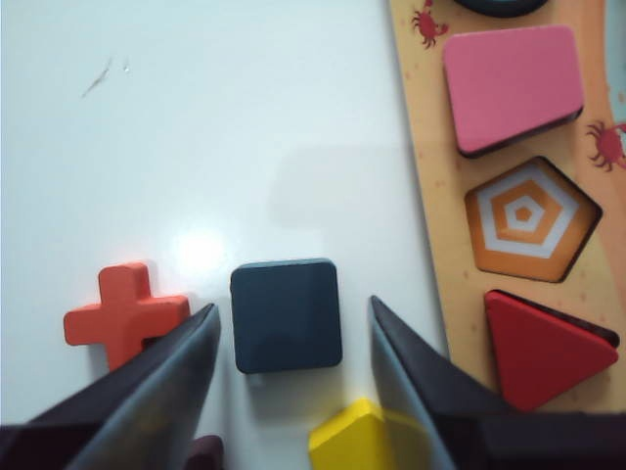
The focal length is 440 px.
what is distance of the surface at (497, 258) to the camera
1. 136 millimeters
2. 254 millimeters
1
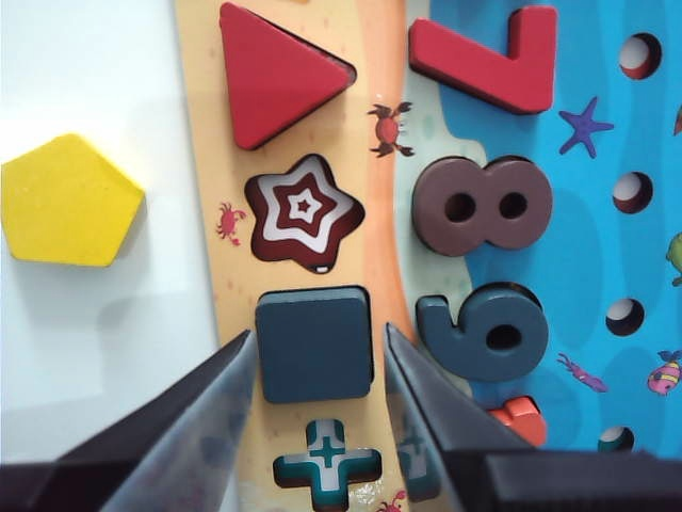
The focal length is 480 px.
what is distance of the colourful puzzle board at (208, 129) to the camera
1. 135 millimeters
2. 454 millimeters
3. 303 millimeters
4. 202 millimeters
1
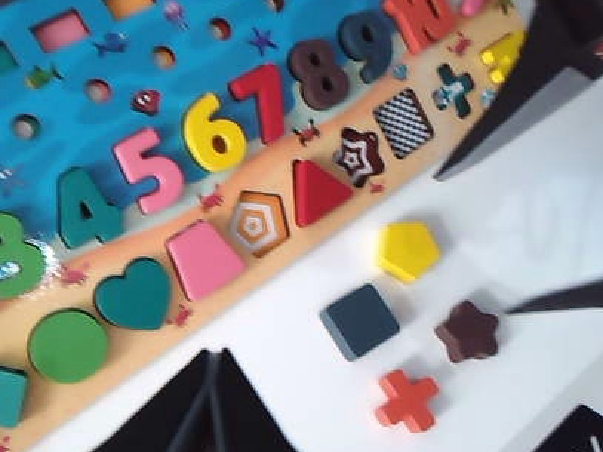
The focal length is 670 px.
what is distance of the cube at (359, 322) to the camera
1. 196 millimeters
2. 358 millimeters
2
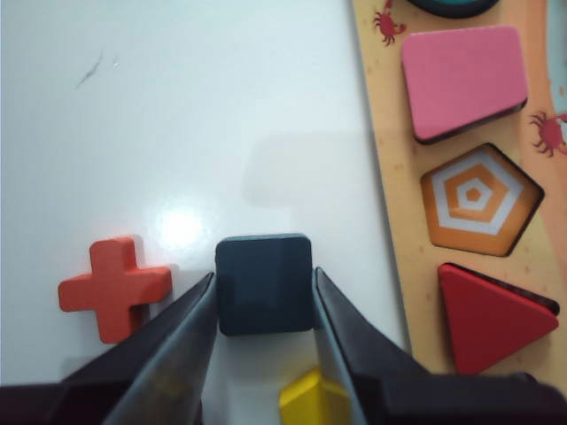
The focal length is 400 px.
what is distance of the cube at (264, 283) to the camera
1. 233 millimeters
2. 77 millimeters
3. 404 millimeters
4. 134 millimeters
4
